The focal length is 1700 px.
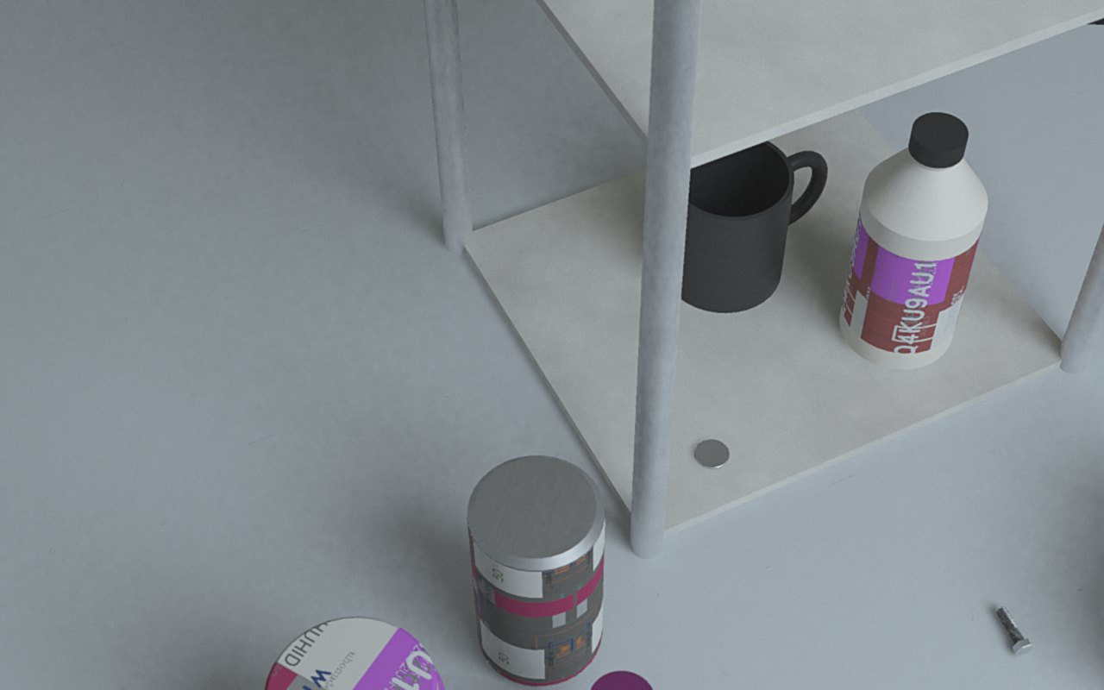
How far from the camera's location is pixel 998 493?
957mm

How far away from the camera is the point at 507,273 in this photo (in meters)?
1.06

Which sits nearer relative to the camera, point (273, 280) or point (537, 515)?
point (537, 515)

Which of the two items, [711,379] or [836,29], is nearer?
[836,29]

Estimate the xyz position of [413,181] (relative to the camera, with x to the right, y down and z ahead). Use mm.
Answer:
(-91, -108, 1118)

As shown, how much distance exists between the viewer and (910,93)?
1166 millimetres

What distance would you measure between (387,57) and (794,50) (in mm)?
500

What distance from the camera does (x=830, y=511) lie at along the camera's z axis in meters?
0.95

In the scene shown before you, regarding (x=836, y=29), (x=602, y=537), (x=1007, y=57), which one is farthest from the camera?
(x=1007, y=57)

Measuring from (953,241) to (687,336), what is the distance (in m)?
0.18

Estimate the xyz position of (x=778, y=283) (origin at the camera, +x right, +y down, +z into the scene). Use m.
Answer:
(0.140, -0.038, 1.047)

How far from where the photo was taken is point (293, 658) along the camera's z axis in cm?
75.0

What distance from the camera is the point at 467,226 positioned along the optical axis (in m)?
1.06

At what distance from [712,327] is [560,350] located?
94mm

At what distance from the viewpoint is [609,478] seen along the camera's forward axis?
95.9 centimetres

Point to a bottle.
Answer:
(913, 247)

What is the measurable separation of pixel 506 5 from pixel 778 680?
0.56m

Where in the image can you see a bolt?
(1014, 632)

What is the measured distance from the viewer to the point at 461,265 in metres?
1.07
